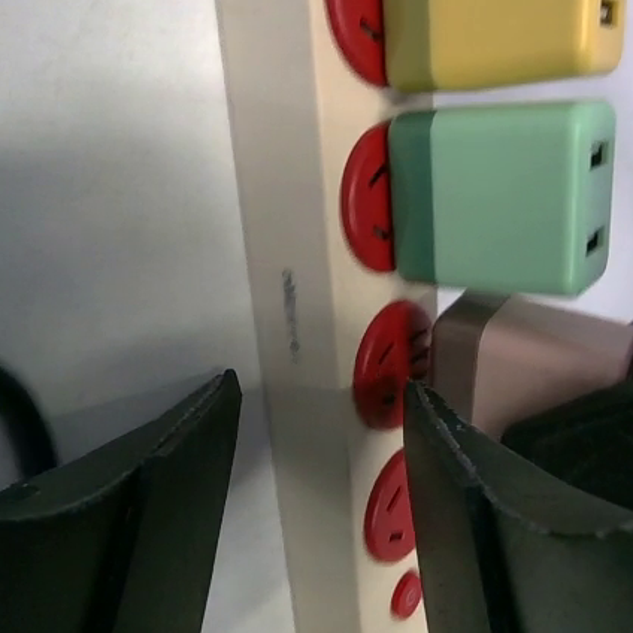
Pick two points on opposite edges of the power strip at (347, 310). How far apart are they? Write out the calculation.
True size ~ 5.1 cm
Opposite edges: (255, 322), (435, 299)
Size in pixels = sqrt((435 - 255)**2 + (322 - 299)**2) = 181 px
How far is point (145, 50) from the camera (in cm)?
12.1
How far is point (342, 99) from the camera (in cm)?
12.6
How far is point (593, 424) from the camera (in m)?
0.122
